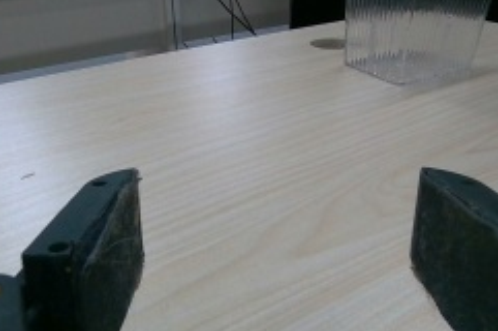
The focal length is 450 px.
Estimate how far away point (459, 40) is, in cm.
40.4
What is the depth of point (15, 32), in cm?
136.9
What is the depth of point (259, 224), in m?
0.232
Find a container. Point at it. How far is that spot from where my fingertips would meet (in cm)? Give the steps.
Where the fingertips would meet: pixel (280, 195), depth ≈ 11.4 cm
Container: pixel (418, 5), depth ≈ 36.2 cm
Forward = object depth - fingertip depth = 36.2 - 11.4 = 24.8 cm
Right of the fingertips ≈ 13.4 cm
Down from the fingertips ≈ -13.8 cm
Distance = √(forward² + right² + down²) = √(24.8² + 13.4² + (-13.8)²) = 31.4 cm
